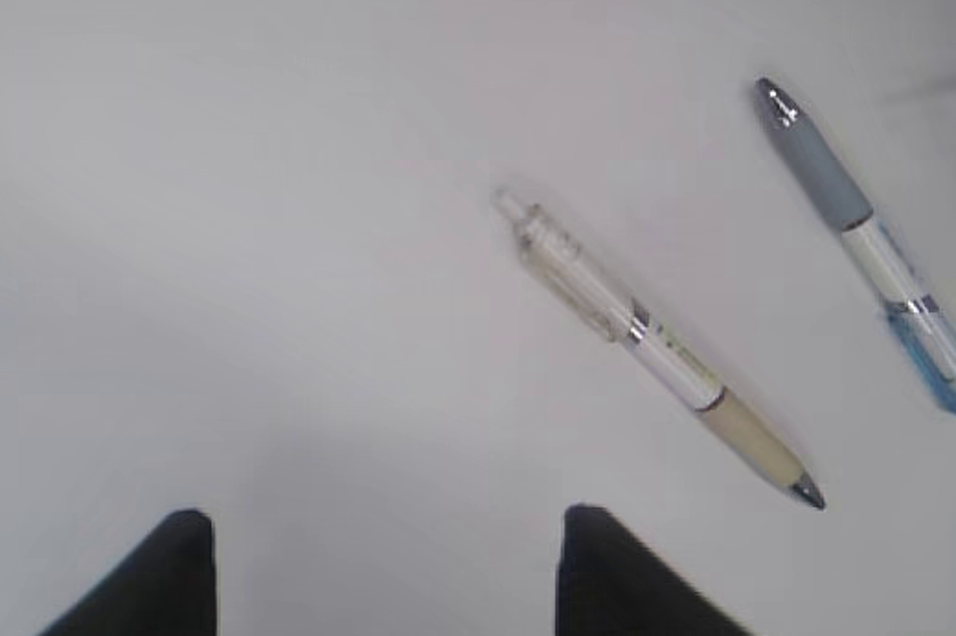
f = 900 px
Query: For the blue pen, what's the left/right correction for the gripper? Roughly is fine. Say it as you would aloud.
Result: Eighteen centimetres right.
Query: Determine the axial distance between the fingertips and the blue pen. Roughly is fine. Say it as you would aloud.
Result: Eighteen centimetres.
